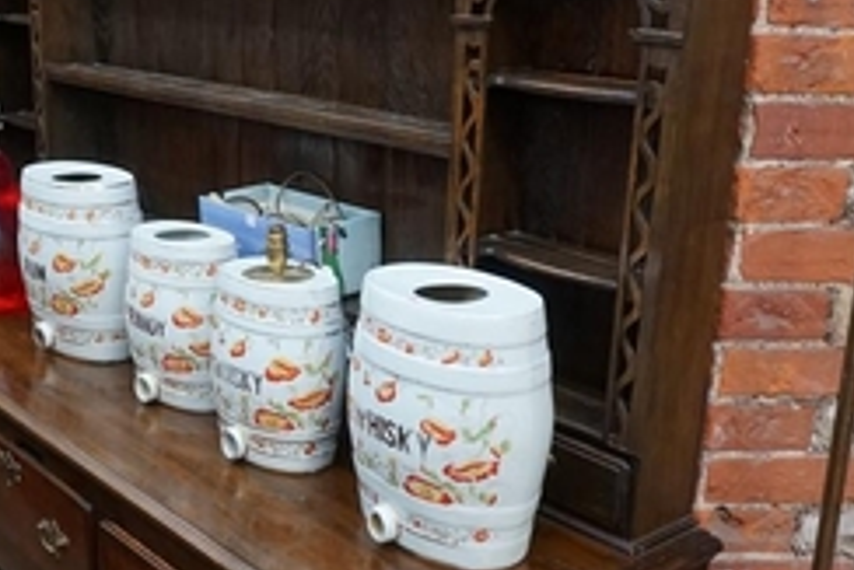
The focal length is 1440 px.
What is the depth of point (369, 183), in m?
1.876
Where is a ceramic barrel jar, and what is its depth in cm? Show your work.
Pixel: (449, 410)
Opposite edges: (439, 267), (463, 568)
Span in the image = sqrt((463 - 439)^2 + (568 - 267)^2) = 302 px
Actual span ≈ 30.2 cm
Depth = focal length * actual span / span in the image = 1440 * 30.2 / 302 = 144.0 cm
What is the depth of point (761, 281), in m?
1.535
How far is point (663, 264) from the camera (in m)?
1.438
